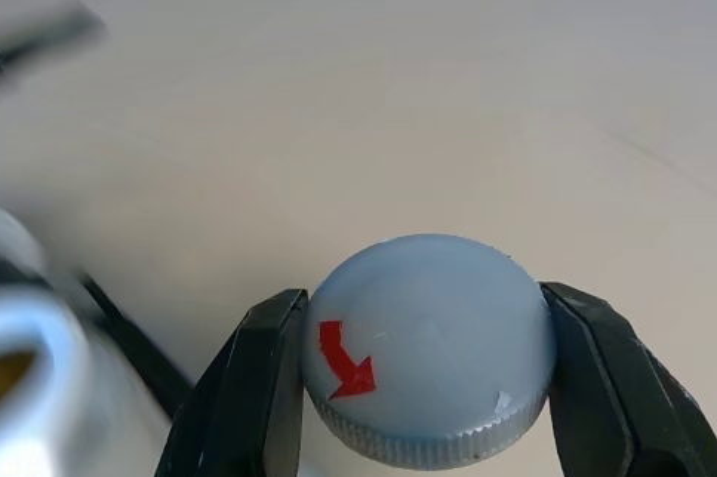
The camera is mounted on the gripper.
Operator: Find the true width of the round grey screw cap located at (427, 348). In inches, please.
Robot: 2.0 inches
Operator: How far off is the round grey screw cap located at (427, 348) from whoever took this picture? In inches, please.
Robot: 4.5 inches
